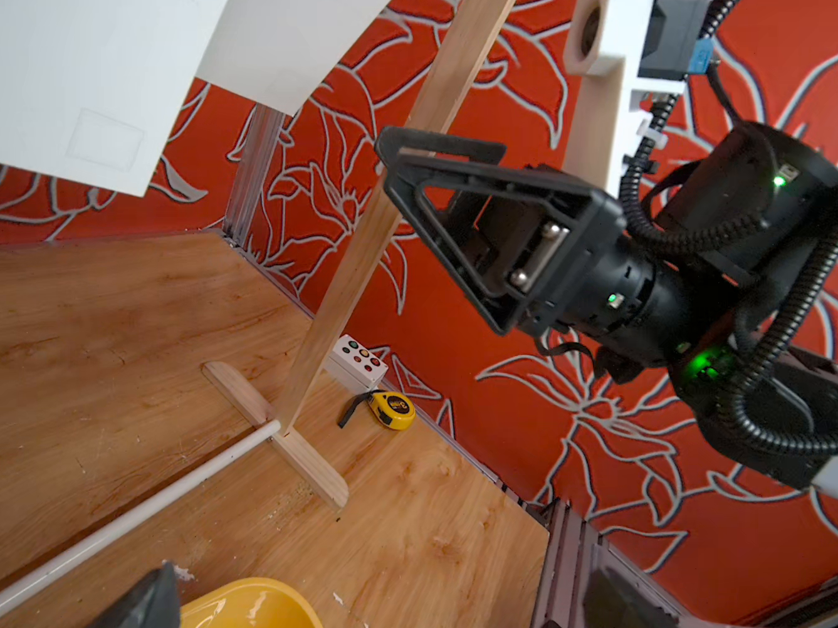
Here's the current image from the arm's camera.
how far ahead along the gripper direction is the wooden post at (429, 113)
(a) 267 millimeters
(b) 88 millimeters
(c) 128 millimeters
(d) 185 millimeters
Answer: (a)
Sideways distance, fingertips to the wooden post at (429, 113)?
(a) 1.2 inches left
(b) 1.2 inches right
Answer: (b)
